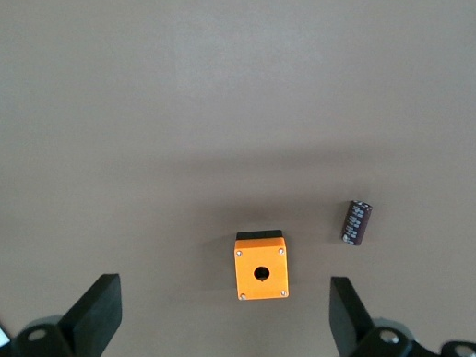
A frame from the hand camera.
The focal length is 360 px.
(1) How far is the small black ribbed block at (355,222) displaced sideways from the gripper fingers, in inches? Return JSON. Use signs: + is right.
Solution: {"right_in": 7}
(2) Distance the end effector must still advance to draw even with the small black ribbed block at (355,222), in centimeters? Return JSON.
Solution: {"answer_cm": 36}
